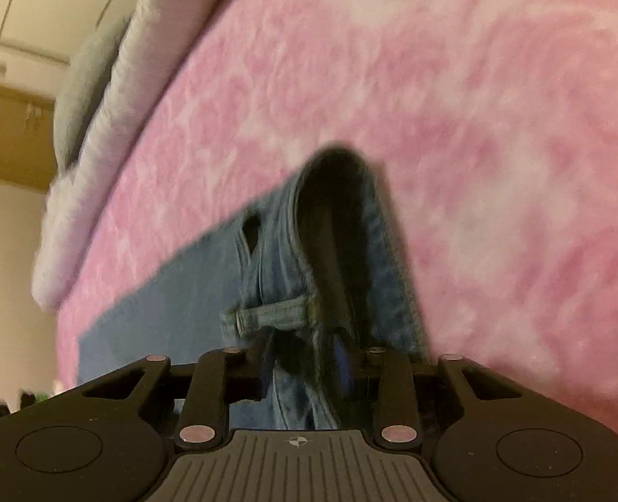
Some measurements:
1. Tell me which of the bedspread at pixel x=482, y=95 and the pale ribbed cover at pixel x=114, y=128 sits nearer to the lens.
bedspread
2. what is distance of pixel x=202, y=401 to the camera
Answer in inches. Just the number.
2.6
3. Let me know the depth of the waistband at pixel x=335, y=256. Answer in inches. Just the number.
6.1
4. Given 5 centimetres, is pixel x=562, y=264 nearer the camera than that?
No.
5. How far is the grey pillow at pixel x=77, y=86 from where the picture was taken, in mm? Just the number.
579
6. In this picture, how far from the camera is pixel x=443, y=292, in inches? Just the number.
5.3
